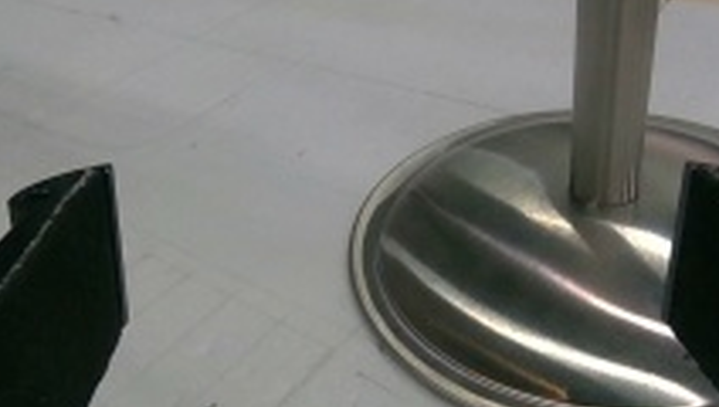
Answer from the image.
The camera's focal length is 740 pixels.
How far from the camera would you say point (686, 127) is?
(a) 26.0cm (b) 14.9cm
a
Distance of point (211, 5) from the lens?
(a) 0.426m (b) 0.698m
a
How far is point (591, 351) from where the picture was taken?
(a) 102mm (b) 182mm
b
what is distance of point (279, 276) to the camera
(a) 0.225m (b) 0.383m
a
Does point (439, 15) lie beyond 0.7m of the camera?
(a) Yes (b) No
b
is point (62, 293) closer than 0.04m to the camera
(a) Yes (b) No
b
